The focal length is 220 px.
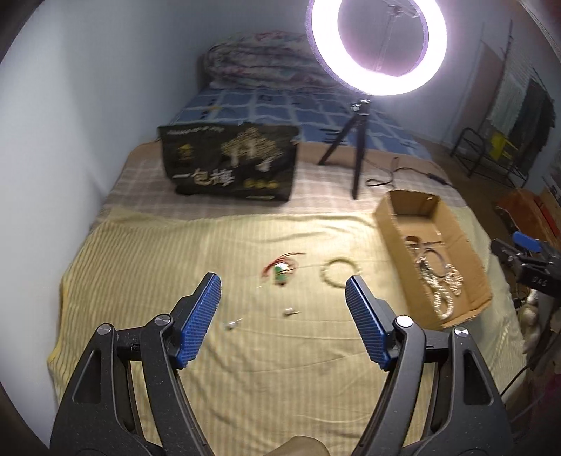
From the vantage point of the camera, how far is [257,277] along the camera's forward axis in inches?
11.81

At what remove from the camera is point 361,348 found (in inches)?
9.44

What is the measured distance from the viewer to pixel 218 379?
0.662ft

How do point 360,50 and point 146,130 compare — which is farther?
point 146,130

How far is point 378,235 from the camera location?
0.370 meters

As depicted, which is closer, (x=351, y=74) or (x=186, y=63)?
(x=351, y=74)

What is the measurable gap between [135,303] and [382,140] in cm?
85.1

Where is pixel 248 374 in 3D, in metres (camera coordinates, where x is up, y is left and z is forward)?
(-0.184, 0.039, 0.212)

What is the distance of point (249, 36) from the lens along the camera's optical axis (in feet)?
2.424

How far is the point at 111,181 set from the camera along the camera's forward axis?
15.11 inches

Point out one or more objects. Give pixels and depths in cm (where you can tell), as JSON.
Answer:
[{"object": "yellow striped bedspread", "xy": [140, 266], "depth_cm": 27.8}, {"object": "pale beaded bracelet", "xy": [338, 275]}]

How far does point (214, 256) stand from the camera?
0.314m

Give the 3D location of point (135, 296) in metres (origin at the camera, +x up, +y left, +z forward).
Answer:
(-0.108, 0.209, 0.248)

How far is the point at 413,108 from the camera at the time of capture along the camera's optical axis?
1496mm

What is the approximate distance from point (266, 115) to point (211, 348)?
723 mm

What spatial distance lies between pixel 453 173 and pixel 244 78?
1707 millimetres

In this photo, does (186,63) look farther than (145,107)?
Yes

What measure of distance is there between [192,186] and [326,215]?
0.253m
